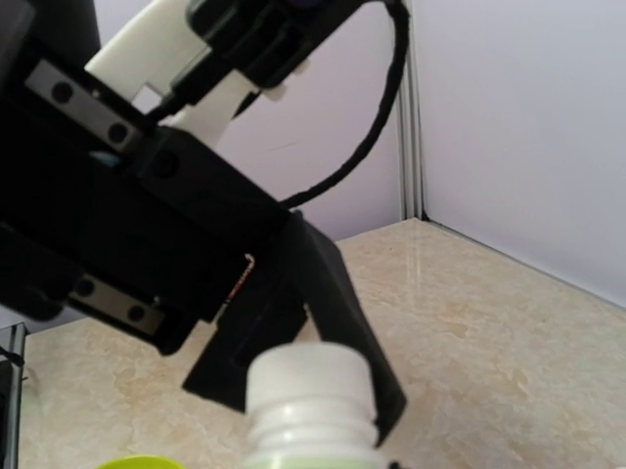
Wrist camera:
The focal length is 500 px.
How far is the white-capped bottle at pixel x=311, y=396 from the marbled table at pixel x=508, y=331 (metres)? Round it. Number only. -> 0.55
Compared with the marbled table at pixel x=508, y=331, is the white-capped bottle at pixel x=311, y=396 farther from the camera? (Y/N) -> N
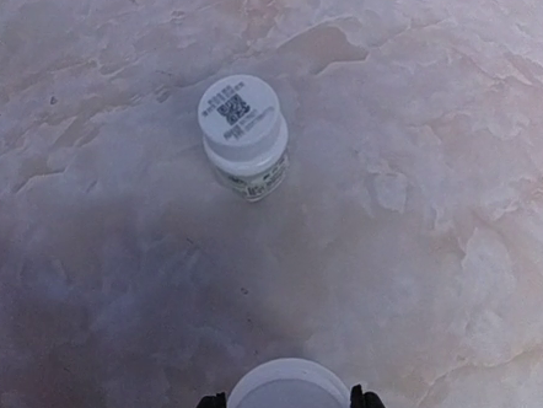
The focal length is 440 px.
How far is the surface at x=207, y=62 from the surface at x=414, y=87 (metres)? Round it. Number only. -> 0.10
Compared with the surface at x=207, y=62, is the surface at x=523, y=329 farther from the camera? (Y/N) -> N
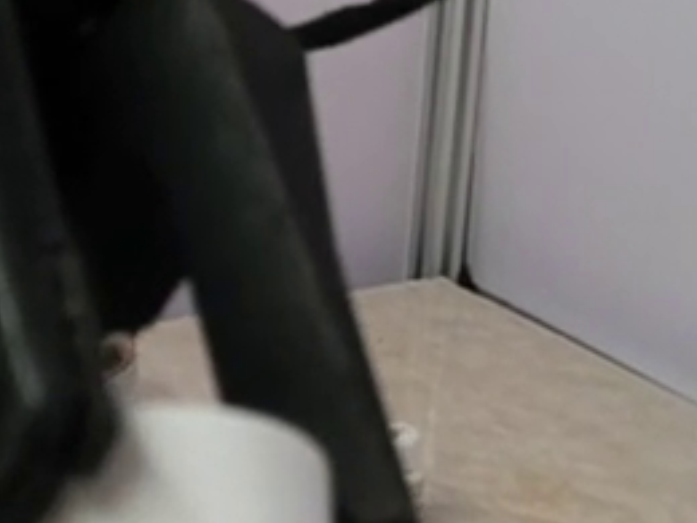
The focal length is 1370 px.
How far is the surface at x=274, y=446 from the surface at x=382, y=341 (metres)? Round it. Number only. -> 0.81
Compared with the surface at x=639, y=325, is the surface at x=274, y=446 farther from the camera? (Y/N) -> N
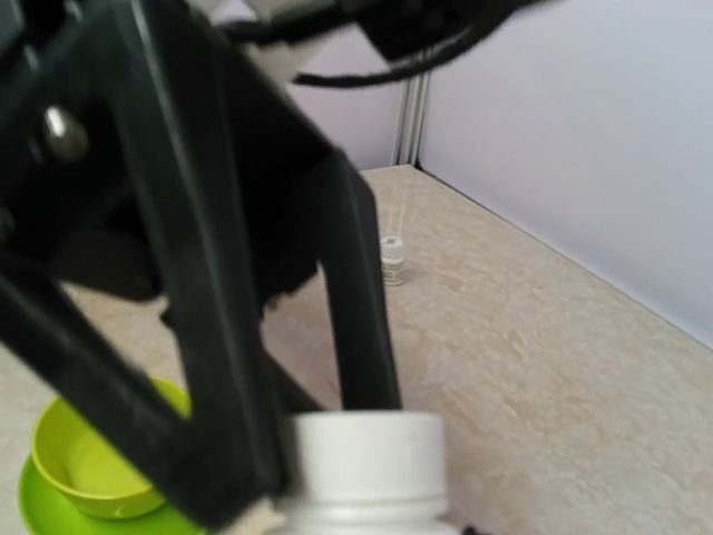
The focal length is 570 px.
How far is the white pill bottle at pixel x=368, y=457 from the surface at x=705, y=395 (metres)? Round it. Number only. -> 0.58
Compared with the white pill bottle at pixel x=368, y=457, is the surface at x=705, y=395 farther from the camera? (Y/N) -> Y
